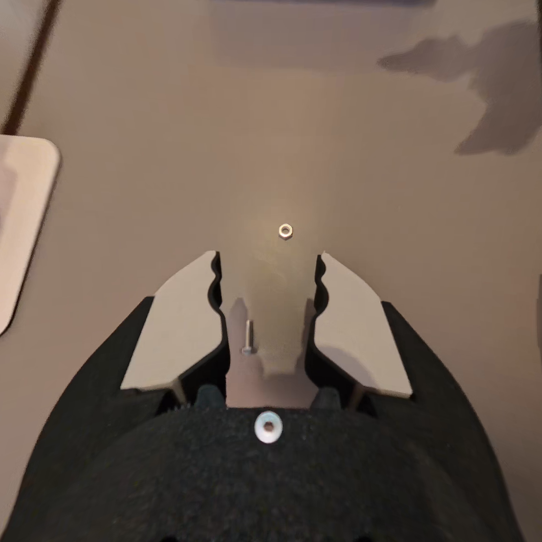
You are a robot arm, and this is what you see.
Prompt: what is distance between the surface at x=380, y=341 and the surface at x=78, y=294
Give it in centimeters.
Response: 27.7 centimeters

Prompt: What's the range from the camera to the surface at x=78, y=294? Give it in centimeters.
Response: 22.9 centimeters

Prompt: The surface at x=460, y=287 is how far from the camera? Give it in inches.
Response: 8.5 inches

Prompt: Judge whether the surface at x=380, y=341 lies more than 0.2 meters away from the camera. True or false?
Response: False

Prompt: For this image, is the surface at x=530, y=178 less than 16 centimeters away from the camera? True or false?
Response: False

